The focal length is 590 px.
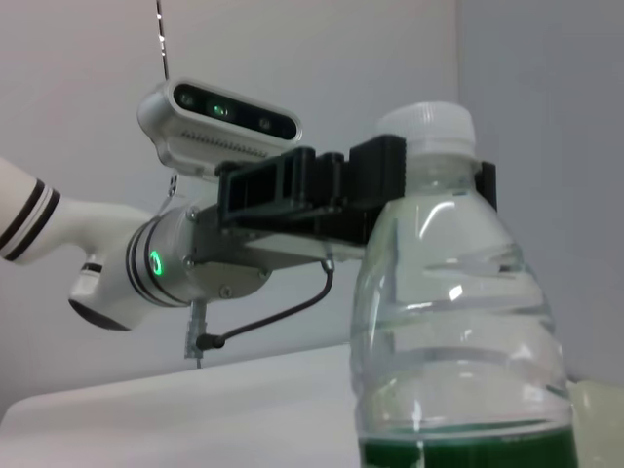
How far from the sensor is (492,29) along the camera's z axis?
75.3cm

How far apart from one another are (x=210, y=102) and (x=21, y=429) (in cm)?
45.9

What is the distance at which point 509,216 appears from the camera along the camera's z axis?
759 millimetres

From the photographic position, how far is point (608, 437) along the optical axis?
480 mm

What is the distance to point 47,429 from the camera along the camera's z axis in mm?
616

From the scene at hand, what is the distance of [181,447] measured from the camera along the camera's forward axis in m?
0.559

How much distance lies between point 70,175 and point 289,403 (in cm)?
35.9

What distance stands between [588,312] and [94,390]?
574 mm

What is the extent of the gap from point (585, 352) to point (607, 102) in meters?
0.267

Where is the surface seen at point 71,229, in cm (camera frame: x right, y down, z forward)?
(-18.2, -0.4, 43.9)

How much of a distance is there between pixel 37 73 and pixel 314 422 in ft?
1.589

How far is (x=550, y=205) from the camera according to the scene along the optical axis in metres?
0.680

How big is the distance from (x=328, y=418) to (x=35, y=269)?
1.250ft

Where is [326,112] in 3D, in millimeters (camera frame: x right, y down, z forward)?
(10, -163, 782)

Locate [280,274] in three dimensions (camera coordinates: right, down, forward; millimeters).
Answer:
(-52, 52, 791)

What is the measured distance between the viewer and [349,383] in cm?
68.8

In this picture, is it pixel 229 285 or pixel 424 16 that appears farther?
pixel 424 16

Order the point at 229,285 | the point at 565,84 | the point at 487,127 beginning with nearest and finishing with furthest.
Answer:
the point at 229,285 < the point at 565,84 < the point at 487,127

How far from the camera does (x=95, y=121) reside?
27.01 inches

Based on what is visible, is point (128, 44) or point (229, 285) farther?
point (128, 44)

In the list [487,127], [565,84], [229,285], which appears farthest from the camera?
[487,127]

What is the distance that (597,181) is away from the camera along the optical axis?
606 mm
